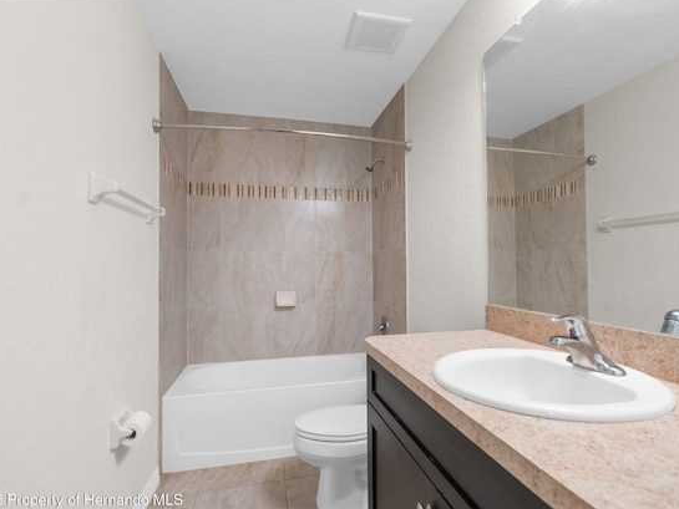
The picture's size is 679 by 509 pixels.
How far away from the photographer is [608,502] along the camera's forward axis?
357mm

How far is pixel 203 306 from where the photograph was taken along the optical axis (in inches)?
107

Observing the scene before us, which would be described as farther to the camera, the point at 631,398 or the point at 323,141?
the point at 323,141

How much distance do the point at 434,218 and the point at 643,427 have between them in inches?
56.5

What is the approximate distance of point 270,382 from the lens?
9.01 feet

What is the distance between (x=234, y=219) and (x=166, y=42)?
4.04 ft

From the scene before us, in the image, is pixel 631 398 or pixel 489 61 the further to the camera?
pixel 489 61

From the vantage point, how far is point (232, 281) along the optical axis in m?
2.79

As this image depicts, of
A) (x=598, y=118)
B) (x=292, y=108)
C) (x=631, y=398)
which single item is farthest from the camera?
(x=292, y=108)

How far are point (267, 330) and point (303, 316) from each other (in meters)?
0.30

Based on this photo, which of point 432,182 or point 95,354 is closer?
point 95,354

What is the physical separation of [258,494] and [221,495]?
0.18m

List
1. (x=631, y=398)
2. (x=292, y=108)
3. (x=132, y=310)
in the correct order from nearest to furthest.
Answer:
1. (x=631, y=398)
2. (x=132, y=310)
3. (x=292, y=108)

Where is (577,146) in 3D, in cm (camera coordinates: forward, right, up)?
(103, 71, 32)

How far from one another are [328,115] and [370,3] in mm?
1267

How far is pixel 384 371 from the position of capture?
1.07 m

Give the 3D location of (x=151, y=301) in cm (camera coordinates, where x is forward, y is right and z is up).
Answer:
(182, -94, -24)

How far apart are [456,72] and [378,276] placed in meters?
1.61

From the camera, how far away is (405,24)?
1.70 metres

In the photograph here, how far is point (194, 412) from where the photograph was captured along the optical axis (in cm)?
204

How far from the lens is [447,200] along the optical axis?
1738mm

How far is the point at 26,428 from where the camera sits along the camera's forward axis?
91cm

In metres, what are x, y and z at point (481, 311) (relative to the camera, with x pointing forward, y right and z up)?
(1.46, 0.60, -0.24)
